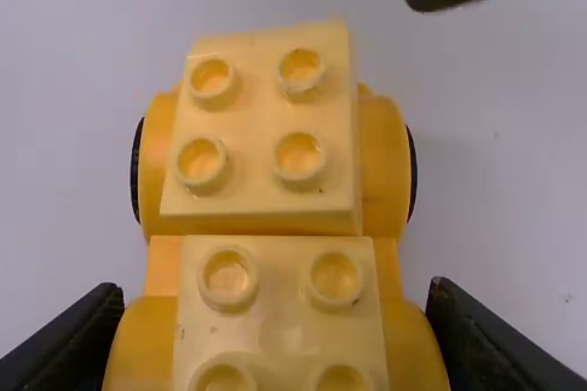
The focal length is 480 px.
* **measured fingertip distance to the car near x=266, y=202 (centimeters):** 3.0
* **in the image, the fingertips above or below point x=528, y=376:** above
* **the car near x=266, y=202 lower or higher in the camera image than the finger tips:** higher
